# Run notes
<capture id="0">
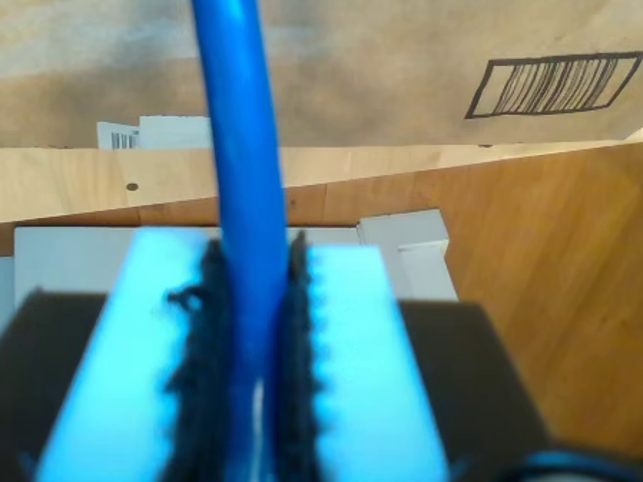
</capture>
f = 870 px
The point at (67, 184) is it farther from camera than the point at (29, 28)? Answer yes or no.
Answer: Yes
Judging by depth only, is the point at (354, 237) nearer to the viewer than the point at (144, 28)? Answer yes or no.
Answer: No
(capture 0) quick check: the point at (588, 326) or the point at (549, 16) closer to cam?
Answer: The point at (549, 16)
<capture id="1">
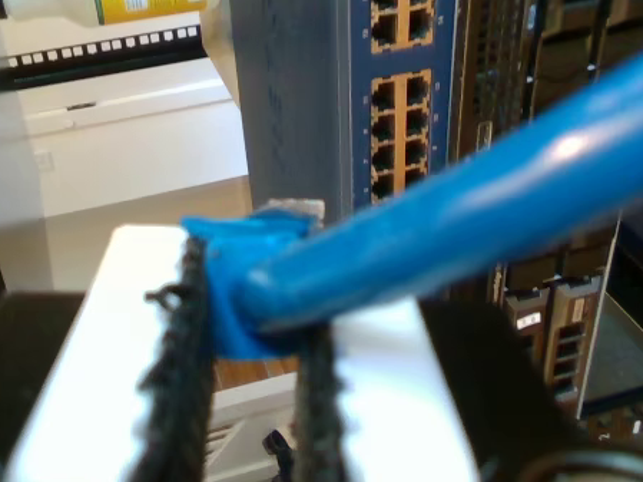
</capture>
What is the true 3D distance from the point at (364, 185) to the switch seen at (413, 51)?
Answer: 6.5 cm
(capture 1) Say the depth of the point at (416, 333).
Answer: 8.8 cm
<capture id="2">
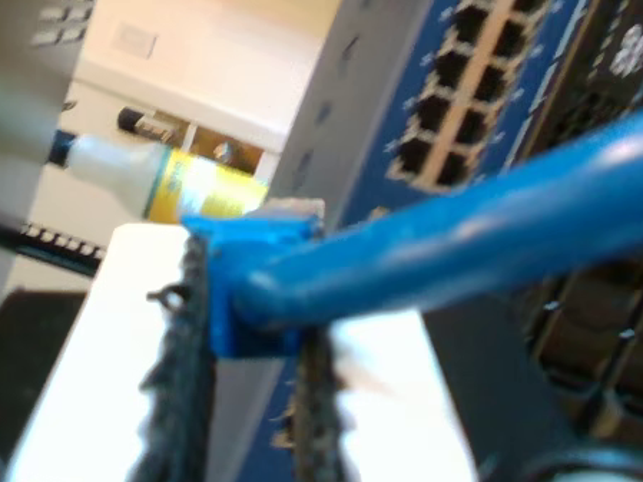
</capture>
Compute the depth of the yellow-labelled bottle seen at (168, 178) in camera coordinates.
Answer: 82.8 cm
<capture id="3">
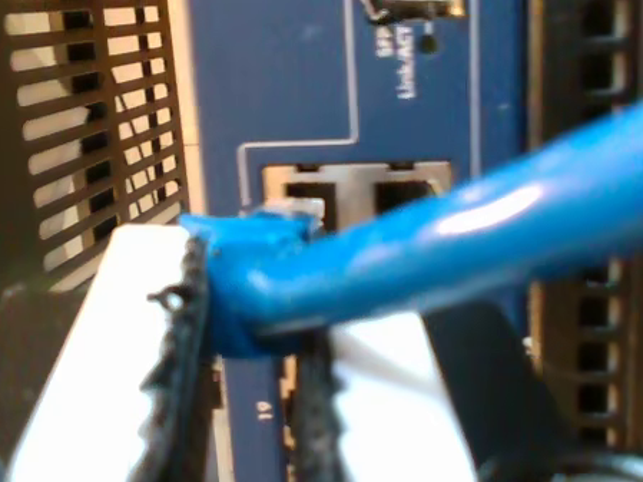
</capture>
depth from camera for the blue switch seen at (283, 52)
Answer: 11.1 cm
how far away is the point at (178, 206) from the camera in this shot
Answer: 51.9 cm
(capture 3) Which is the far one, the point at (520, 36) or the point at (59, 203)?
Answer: The point at (59, 203)
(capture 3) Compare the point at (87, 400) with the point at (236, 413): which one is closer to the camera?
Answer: The point at (87, 400)
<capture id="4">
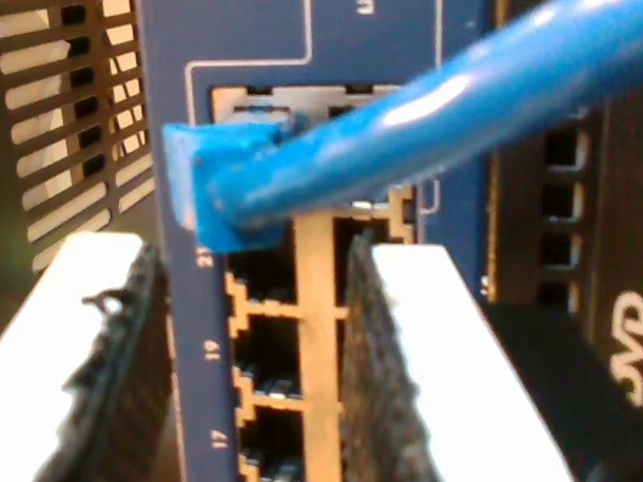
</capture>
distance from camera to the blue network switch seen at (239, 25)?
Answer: 10.5 cm
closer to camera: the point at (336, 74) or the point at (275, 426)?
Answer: The point at (336, 74)
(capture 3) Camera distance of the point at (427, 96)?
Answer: 11.0 cm
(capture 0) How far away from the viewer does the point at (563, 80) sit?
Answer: 42.2 cm
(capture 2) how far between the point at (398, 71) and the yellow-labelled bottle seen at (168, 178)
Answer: 55.9 cm
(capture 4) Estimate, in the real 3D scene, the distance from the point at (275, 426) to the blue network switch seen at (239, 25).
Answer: 5.9 cm
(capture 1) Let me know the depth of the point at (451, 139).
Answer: 39.8 cm
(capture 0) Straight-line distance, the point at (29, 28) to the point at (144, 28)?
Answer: 4.4 cm
